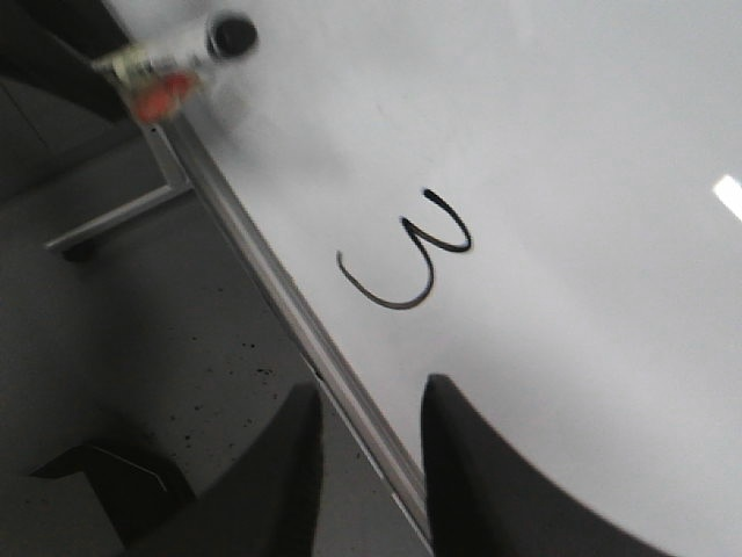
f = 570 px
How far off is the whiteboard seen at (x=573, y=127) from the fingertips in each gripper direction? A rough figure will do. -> 0.08 m right, 0.04 m up and 0.13 m forward, relative to the hand.
